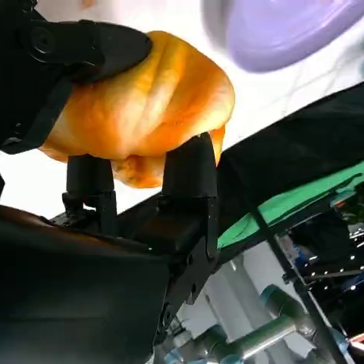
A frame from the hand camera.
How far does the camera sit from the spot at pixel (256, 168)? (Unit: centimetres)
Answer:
81.2
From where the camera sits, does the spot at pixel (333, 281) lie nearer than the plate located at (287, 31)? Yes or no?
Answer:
no
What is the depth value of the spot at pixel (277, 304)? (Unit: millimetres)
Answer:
1217
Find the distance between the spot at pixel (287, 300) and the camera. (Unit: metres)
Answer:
1.219
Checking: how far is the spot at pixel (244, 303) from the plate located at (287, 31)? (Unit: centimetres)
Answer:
157.1
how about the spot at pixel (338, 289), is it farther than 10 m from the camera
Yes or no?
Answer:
no
